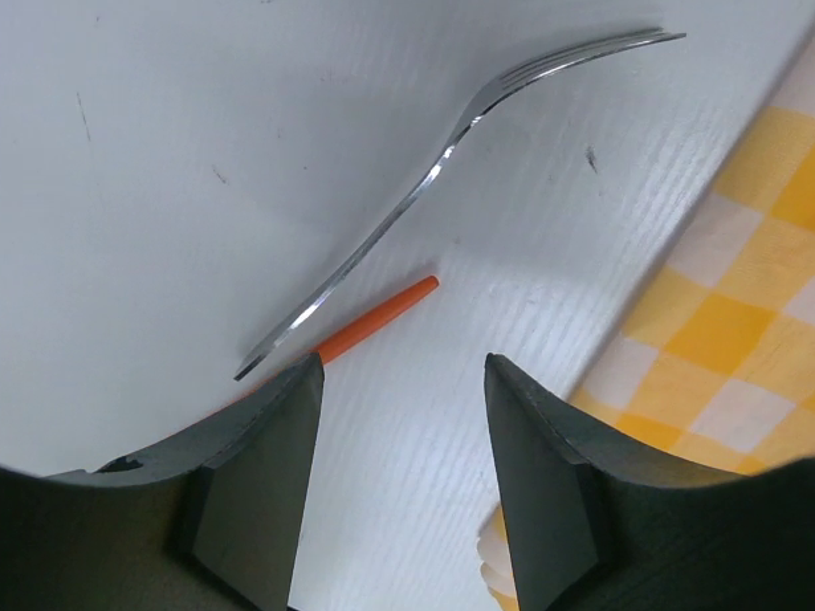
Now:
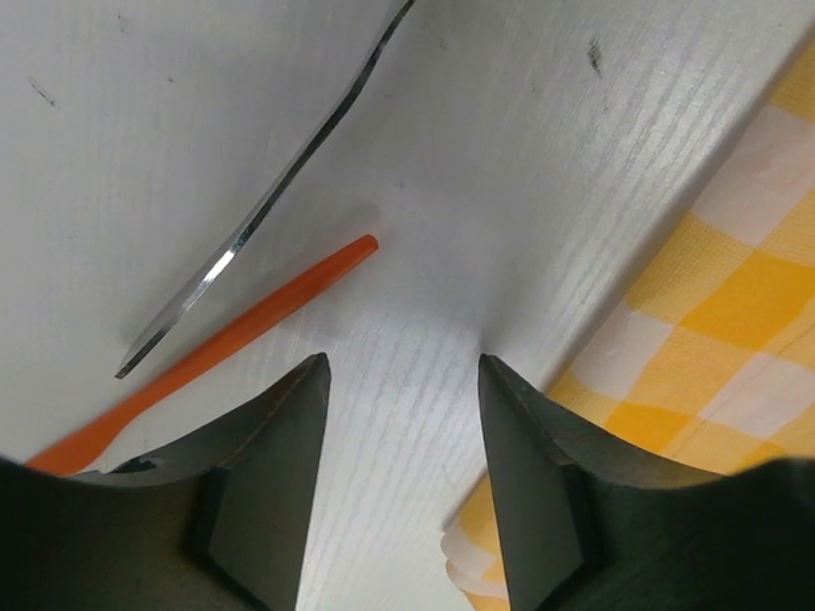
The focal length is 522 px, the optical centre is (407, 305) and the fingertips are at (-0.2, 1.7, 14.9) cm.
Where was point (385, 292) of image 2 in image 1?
[441, 319]
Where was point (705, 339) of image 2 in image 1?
[685, 363]
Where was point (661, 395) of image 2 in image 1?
[655, 409]
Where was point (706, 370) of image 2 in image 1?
[690, 390]
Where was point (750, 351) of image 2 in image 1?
[724, 376]
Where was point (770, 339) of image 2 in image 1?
[738, 367]
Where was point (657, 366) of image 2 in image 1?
[650, 384]
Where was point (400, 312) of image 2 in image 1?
[452, 335]
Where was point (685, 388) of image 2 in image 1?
[675, 405]
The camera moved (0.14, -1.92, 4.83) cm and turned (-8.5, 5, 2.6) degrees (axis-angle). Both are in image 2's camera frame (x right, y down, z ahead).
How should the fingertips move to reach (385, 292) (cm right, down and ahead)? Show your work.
In image 1: (441, 319)
Lens distortion: small
Corrected for the turn = (441, 319) rotated by (8.5, -5, -2.6) degrees = (394, 241)
Parallax in y = 241 - 292 = -51 px
Pixels from centre = 241 - 305 = -64 px
Depth = (focal length * move down - pixels from centre * move ahead) / parallax = (522 * (-1.92) - (-64) * 4.83) / (-51) = (-1002.24 - (-309.12)) / (-51) = -693.12 / (-51) = 13.6 cm
Right of the camera = (x - centre x) * depth / focal length = (385 - 407) * 13.6 / 522 = -0.6 cm
Down from the camera = (y - centre y) * depth / focal length = (292 - 305) * 13.6 / 522 = -0.3 cm
From the fingertips = (right, down, depth) - fingertips = (-0.6, -0.3, 13.6) - (-0.2, 1.7, 14.9) = (-0.4, -2.0, -1.3) cm
Would closing now pinch that exact spot? no
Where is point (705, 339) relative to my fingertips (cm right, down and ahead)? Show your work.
In image 1: (685, 363)
Lens distortion: small
Corrected for the turn = (685, 363) rotated by (8.5, -5, -2.6) degrees = (629, 273)
Parallax in x = 629 - 705 = -76 px
Pixels from centre = 629 - 407 = 222 px
Depth = (focal length * move right - pixels from centre * move ahead) / parallax = (522 * 0.14 - 222 * 4.83) / (-76) = (73.08 - 1072.26) / (-76) = -999.18 / (-76) = 13.1 cm
Right of the camera = (x - centre x) * depth / focal length = (705 - 407) * 13.1 / 522 = 7.5 cm
Down from the camera = (y - centre y) * depth / focal length = (339 - 305) * 13.1 / 522 = 0.9 cm
From the fingertips = (right, down, depth) - fingertips = (7.5, 0.9, 13.1) - (-0.2, 1.7, 14.9) = (7.7, -0.8, -1.8) cm
Would closing now pinch that exact spot? no
